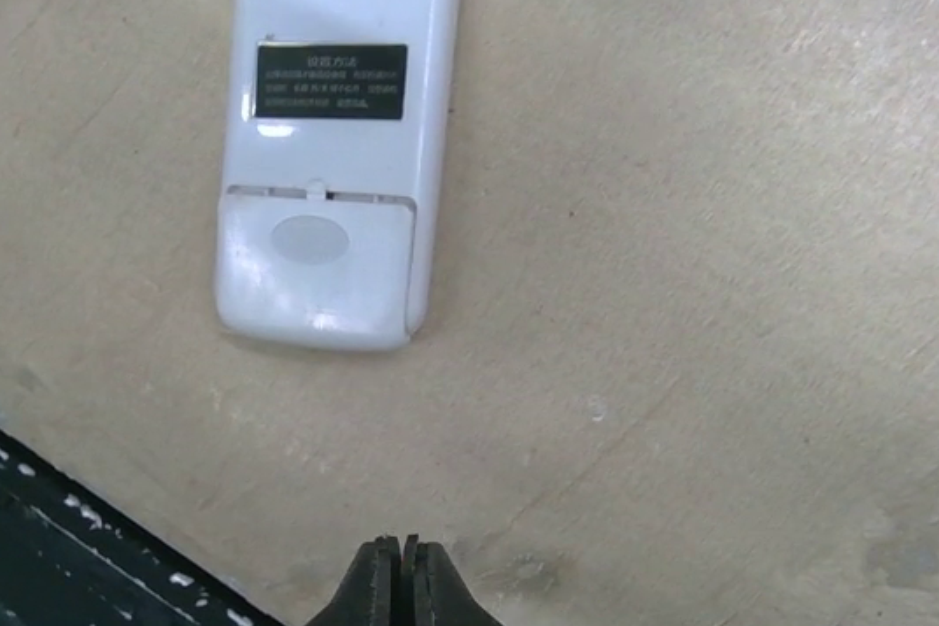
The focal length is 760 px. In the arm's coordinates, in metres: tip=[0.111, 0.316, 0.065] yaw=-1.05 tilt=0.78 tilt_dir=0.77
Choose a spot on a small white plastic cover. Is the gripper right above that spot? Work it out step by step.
Small white plastic cover: pixel (316, 253)
Where the gripper would land: (455, 501)
Error right in the image ≈ -0.029 m
Error up in the image ≈ 0.062 m
Image right, in the arm's axes = (cos(yaw), sin(yaw)) = (cos(-1.05), sin(-1.05)) = (0.498, -0.867)
Image up, in the arm's axes = (-sin(yaw), cos(yaw)) = (0.867, 0.498)
Move = error right × image right + error up × image up = -0.029 × (0.498, -0.867) + 0.062 × (0.867, 0.498) = (0.039, 0.056) m
Target = tip + move = (0.111, 0.316) + (0.039, 0.056) = (0.150, 0.372) m
Length of the move = √(0.039² + 0.056²) = 0.068 m
Lined up (within 0.02 m)? 0.068 ≥ 0.02, so no
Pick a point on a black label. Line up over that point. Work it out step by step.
Black label: pixel (321, 79)
Where the gripper would land: (455, 501)
Error right in the image ≈ -0.029 m
Error up in the image ≈ 0.103 m
Image right, in the arm's axes = (cos(yaw), sin(yaw)) = (cos(-1.05), sin(-1.05)) = (0.498, -0.867)
Image up, in the arm's axes = (-sin(yaw), cos(yaw)) = (0.867, 0.498)
Move = error right × image right + error up × image up = -0.029 × (0.498, -0.867) + 0.103 × (0.867, 0.498) = (0.075, 0.076) m
Target = tip + move = (0.111, 0.316) + (0.075, 0.076) = (0.186, 0.392) m
Length of the move = √(0.075² + 0.076²) = 0.107 m
Lined up before moving (within 0.02 m)? 0.107 ≥ 0.02, so no
